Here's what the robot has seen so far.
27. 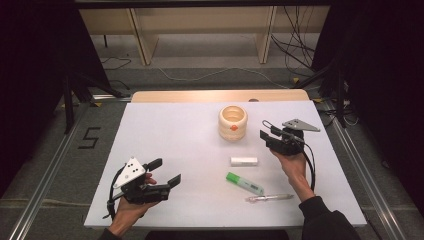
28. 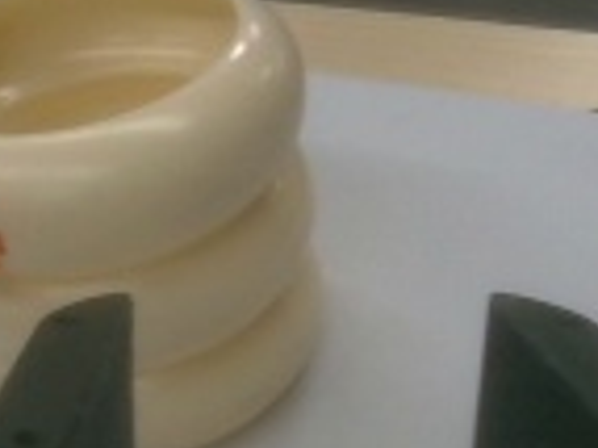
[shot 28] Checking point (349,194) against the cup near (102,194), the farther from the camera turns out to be point (349,194).
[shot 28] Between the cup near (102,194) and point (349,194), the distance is 14.6 centimetres.
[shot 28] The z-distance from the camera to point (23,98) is 25.2 centimetres.
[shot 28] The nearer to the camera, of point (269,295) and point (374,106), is point (269,295).
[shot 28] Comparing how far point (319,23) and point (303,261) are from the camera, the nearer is point (303,261).
